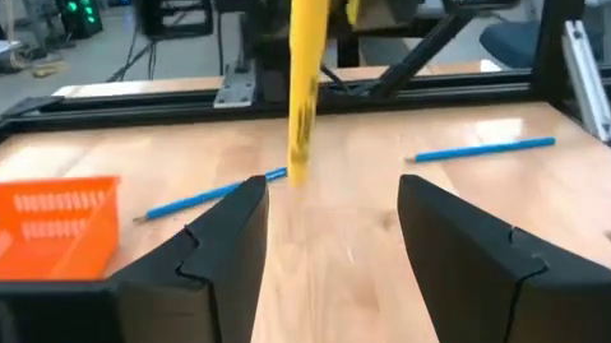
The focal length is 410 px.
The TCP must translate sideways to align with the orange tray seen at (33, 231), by 23.8 cm to the left.
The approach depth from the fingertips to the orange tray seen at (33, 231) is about 20.0 cm.
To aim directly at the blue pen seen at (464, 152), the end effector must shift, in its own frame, down.
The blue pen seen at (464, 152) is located 36.8 cm from the end effector's fingertips.
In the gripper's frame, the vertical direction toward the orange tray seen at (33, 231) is down.
